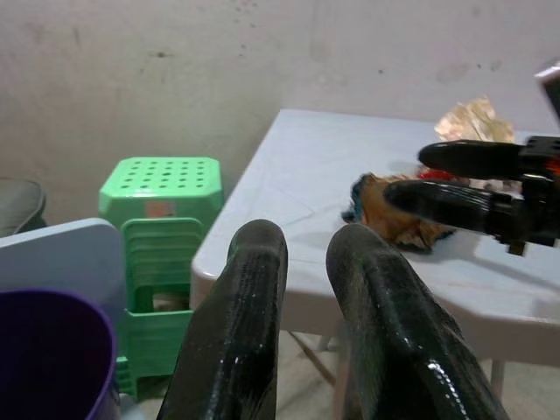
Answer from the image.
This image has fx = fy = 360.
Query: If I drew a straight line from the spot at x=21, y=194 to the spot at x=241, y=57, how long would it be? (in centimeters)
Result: 60.4
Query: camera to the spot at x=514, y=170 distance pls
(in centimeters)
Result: 25.0
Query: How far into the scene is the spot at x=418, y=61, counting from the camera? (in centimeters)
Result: 89.8
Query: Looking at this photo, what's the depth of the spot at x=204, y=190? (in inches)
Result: 30.8
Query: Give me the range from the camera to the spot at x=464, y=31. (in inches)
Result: 34.3
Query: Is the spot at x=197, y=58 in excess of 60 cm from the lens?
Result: yes
